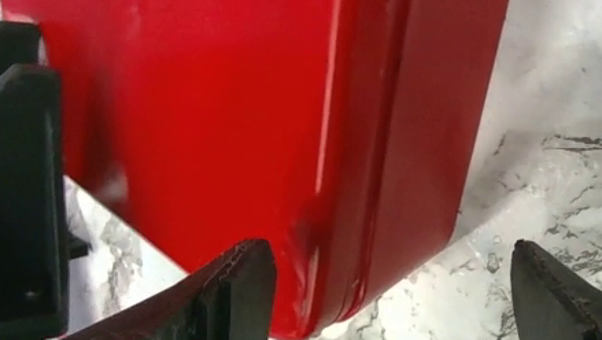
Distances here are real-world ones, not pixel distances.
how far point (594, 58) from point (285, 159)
0.092 m
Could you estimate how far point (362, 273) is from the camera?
0.177 m
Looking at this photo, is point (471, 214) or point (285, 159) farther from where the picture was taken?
Point (471, 214)
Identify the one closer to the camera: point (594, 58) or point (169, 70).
Point (594, 58)
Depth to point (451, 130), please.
0.180 m
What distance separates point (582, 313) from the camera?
0.088 m
